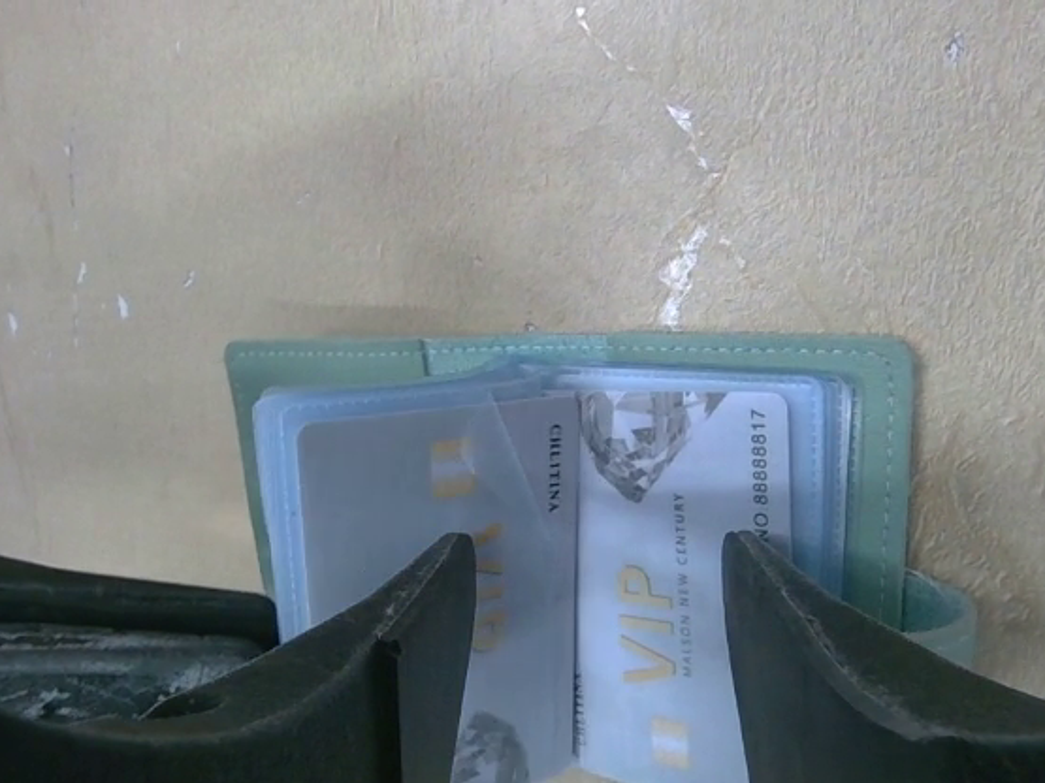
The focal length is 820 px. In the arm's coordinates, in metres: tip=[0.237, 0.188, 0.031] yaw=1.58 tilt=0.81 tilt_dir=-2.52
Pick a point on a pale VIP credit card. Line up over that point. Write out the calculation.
Pale VIP credit card: at (682, 450)
Where the gripper would land: (638, 525)
Gap right in the image ≈ 0.009 m
Gap up in the image ≈ 0.016 m
Image right, in the arm's axes = (cos(yaw), sin(yaw)) = (cos(1.58), sin(1.58)) = (-0.009, 1.000)
Image up, in the arm's axes = (-sin(yaw), cos(yaw)) = (-1.000, -0.009)
Move = gap right × image right + gap up × image up = 0.009 × (-0.009, 1.000) + 0.016 × (-1.000, -0.009) = (-0.016, 0.009) m
New position = tip + move = (0.237, 0.188) + (-0.016, 0.009) = (0.221, 0.197) m
Length of the move = √((-0.016)² + 0.009²) = 0.018 m
Already lined up (within 0.02 m)? 0.018 < 0.02, so yes
